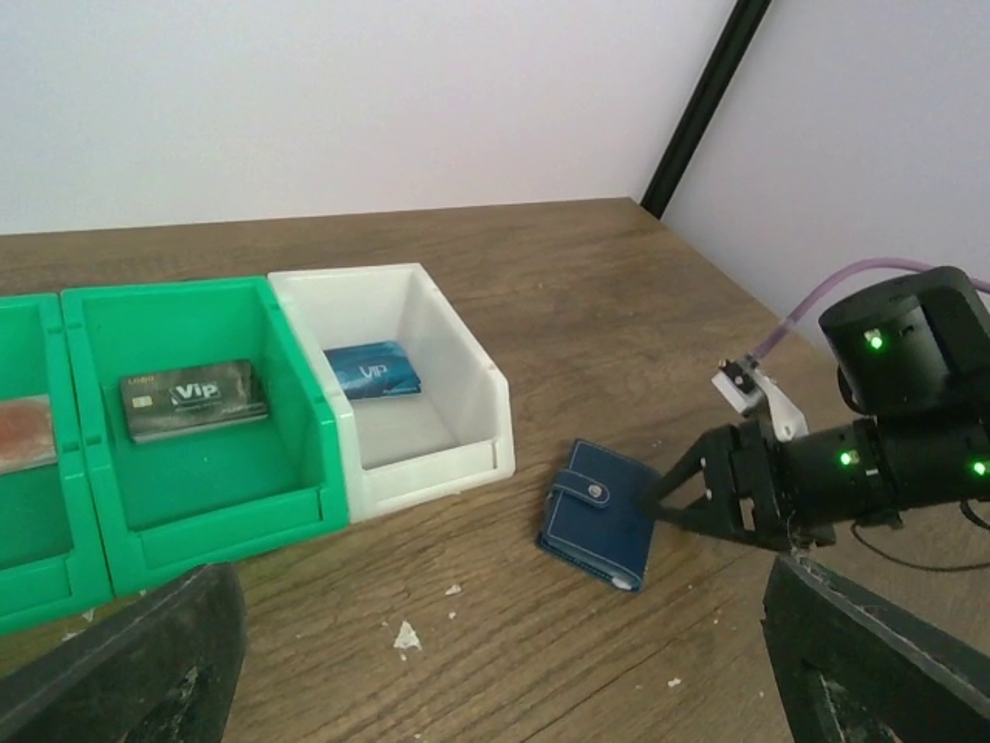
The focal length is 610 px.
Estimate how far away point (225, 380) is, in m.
0.43
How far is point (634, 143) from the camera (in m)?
0.85
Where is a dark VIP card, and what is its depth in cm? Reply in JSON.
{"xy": [194, 398], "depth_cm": 41.2}
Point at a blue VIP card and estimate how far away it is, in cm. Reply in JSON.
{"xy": [373, 370], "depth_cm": 48.6}
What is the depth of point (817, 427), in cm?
61.4
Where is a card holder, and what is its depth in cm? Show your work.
Position in the image: (596, 527)
Endpoints: (549, 493), (651, 534)
Apparent size = √((651 − 549)² + (534 − 493)²) = 110 px
Actual size ≈ 7.8 cm
Distance from the camera = focal length × actual size / apparent size = 610 × 7.8 / 110 = 43.3 cm
